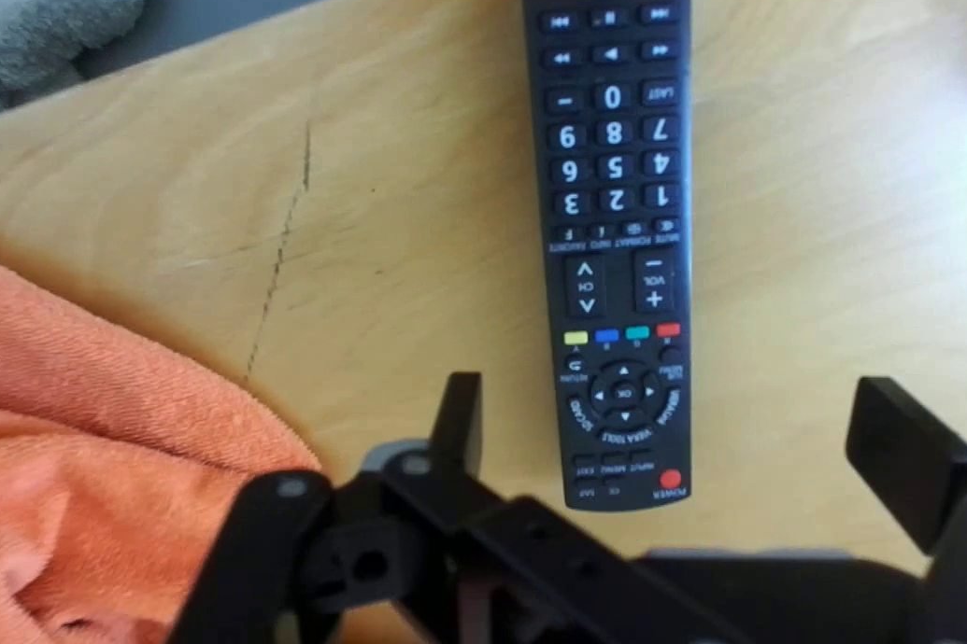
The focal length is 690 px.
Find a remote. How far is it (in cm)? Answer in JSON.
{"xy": [608, 32], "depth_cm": 20.3}
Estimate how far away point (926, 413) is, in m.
0.136
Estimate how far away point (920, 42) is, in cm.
23.2
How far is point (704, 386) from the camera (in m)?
0.275
